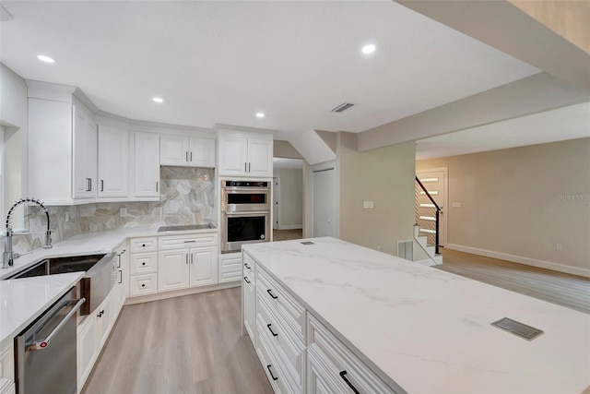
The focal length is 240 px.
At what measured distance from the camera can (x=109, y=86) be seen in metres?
2.23

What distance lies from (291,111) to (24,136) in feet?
8.26

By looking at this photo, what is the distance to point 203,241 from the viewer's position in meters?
3.36

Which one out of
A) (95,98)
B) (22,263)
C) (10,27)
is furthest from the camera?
(95,98)

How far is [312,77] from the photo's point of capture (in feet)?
6.79

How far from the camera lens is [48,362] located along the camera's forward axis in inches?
48.3

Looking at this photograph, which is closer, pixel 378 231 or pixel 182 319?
pixel 182 319

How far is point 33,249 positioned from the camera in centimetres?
214

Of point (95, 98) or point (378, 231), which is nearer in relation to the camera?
point (95, 98)

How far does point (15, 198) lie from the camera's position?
200 centimetres

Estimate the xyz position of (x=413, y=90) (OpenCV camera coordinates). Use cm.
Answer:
(116, -104, 233)

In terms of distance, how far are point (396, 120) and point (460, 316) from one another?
2916 mm

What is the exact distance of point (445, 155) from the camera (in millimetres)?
6074

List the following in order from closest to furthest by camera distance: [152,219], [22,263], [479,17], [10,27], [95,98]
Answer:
[479,17] < [10,27] < [22,263] < [95,98] < [152,219]

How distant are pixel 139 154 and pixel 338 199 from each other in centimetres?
302

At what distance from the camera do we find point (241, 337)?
2324mm

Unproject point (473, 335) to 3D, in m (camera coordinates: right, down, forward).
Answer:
(0.62, 0.48, 0.82)

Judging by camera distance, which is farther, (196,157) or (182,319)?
(196,157)

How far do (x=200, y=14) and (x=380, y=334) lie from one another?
1796 mm

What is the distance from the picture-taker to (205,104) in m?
2.69

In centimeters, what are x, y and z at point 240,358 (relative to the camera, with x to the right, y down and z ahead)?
(-47, 138, 203)

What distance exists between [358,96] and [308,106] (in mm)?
580

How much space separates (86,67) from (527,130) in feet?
18.6
